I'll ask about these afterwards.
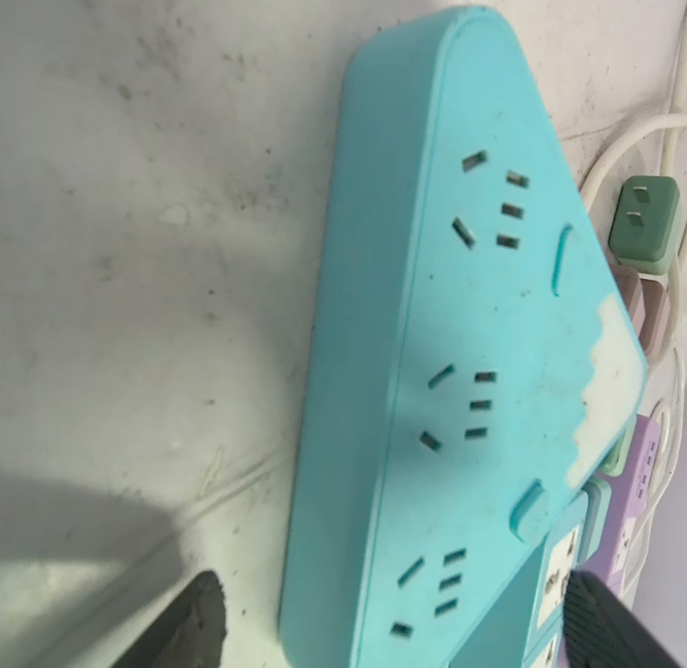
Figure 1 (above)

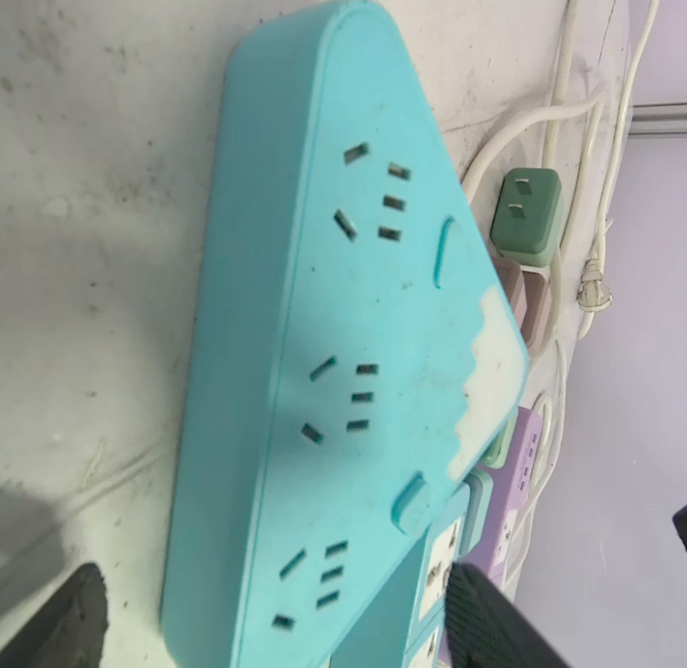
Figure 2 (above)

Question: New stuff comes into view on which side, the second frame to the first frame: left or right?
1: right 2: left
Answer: 2

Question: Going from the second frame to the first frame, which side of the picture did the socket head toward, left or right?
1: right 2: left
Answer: 1

